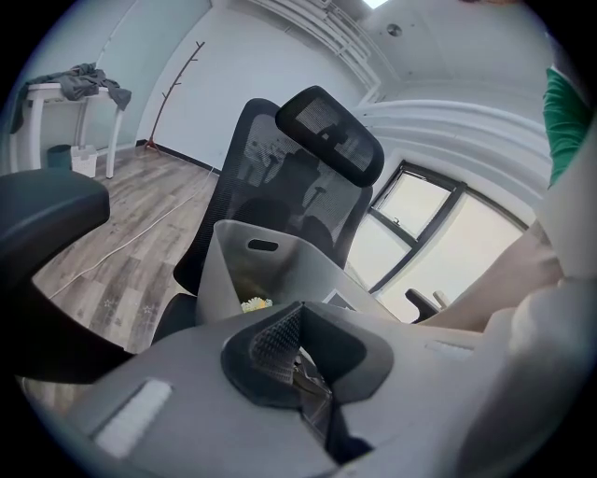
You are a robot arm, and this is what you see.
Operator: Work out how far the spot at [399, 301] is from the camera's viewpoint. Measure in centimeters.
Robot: Its depth is about 129 cm.
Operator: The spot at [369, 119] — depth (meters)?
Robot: I'd say 1.60 m.
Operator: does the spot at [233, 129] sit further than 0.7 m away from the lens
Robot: yes
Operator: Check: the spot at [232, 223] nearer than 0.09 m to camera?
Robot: no
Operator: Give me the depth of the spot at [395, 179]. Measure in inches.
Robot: About 67 in.
